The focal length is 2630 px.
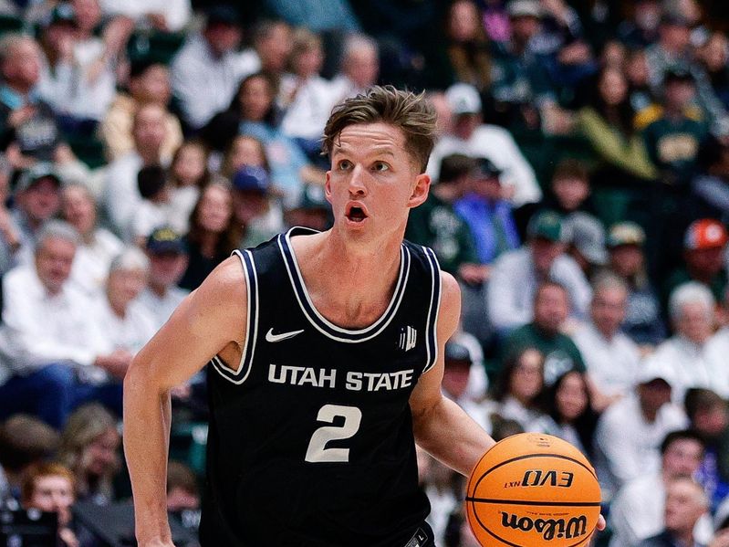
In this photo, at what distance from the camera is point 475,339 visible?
60.4 feet

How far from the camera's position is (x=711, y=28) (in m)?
31.0

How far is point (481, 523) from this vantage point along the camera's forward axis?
7789 mm

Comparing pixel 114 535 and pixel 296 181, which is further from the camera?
pixel 296 181

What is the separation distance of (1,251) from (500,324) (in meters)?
4.41

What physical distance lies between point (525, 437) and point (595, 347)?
10.9 m

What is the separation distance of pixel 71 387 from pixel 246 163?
4.04m

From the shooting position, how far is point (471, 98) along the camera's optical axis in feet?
73.7

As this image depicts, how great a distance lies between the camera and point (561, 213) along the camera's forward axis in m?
21.0

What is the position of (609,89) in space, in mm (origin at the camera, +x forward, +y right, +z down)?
(23875, 2223, -1676)

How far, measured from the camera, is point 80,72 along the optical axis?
1895 centimetres

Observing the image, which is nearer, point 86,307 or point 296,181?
point 86,307

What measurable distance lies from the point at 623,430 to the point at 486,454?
9369 millimetres

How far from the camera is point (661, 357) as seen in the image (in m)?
18.8

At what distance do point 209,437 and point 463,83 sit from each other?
1668 centimetres

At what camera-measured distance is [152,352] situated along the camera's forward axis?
6980 millimetres

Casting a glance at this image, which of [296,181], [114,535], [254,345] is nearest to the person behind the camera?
[254,345]

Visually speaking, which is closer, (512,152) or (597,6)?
(512,152)

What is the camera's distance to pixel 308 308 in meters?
7.23

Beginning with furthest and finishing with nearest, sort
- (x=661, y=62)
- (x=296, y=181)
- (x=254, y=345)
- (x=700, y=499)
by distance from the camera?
1. (x=661, y=62)
2. (x=296, y=181)
3. (x=700, y=499)
4. (x=254, y=345)

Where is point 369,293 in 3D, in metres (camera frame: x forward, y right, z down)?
(7.41, 0.02, 0.06)

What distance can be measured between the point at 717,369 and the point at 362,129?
40.2 ft

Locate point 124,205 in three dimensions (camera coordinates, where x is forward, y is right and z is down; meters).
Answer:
(17.19, -1.57, -0.44)
